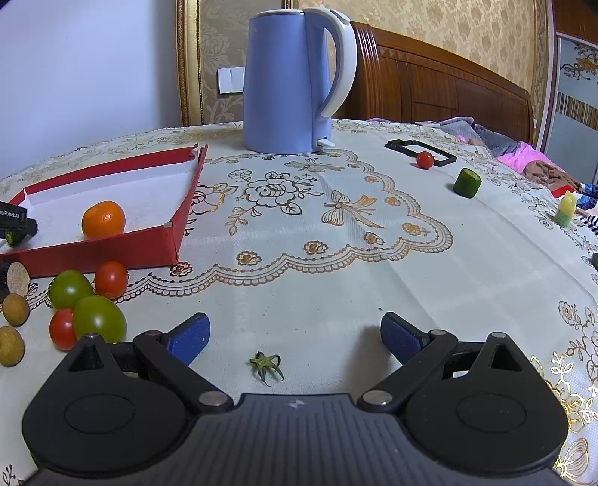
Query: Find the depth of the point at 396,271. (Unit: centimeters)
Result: The depth is 19.9 centimeters.
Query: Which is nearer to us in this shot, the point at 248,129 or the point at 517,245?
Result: The point at 517,245.
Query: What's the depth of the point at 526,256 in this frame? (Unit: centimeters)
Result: It's roughly 21.4 centimeters from the lens.
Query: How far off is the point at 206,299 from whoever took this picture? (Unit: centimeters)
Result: Close to 17.5 centimeters.
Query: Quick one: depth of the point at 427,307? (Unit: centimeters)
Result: 16.9 centimeters, roughly.
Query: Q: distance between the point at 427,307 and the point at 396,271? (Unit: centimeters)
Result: 3.9 centimeters
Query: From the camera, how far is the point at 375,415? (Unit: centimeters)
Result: Its depth is about 5.0 centimeters.
